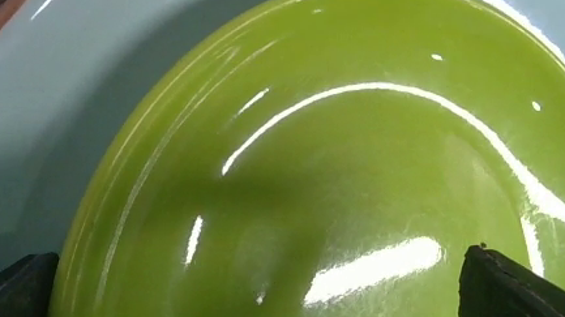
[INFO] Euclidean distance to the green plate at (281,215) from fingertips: 2.6 centimeters.
